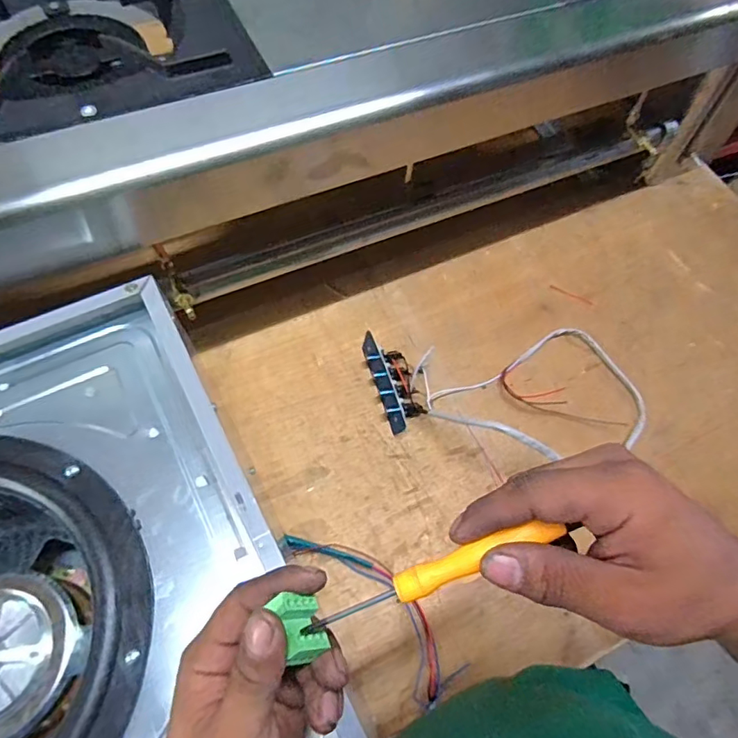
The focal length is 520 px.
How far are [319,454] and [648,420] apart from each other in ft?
1.345

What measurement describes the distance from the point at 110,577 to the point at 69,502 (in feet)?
0.209

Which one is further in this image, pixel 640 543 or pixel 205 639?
pixel 205 639

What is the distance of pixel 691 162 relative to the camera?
82.6cm

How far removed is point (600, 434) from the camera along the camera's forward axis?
0.616 m

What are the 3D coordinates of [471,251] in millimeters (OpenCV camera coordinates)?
(151, -170, 752)

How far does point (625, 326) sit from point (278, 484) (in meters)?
0.517

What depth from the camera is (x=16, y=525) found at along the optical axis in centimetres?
47.6

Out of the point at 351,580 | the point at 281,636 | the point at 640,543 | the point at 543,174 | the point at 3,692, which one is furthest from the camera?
the point at 543,174

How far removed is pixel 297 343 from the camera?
2.226 ft

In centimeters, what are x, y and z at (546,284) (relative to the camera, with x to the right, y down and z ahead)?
(25.5, -12.0, 73.1)

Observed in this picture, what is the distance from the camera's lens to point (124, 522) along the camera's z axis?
1.225 feet

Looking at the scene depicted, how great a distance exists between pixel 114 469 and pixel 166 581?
3.67 inches

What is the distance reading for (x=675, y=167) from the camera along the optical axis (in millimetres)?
821

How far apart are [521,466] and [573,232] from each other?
40.8 cm

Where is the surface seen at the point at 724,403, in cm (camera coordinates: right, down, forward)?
(46.4, 4.5, 65.1)

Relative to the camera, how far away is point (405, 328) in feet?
2.263

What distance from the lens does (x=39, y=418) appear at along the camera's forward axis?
0.408 m

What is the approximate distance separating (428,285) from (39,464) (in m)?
0.501

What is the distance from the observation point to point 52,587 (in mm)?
427

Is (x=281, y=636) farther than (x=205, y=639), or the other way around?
(x=205, y=639)

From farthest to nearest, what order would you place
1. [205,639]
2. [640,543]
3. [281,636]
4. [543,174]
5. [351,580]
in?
[543,174]
[351,580]
[205,639]
[281,636]
[640,543]

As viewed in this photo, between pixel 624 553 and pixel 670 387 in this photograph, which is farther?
pixel 670 387
